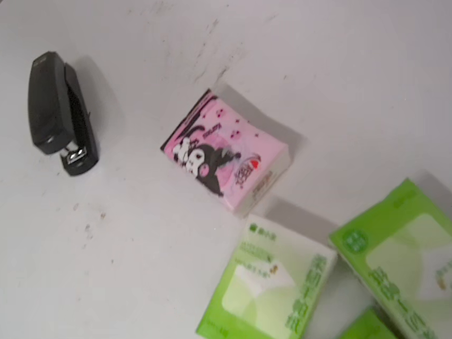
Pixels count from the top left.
In a depth map where nearer surfaces are rendered brighter, which of the black stapler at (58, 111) or the green pack at (443, 292) would appear darker?
the black stapler
To drag a cursor across this photo from the green pack at (443, 292) to the black stapler, which way would you move the mouse, right or left?
left
Does moving the green pack at (443, 292) a short way to the right in the image take it farther from the black stapler?
yes
Scanning the photo bottom row first and moving up, which gets encountered earlier, the black stapler or the green-white pocket tissue pack at (277, 272)?
the green-white pocket tissue pack
If a point cloud filter discards everything beyond a cutoff distance, which of the green pack at (443, 292) or the black stapler could survive while the other is cut?
the green pack
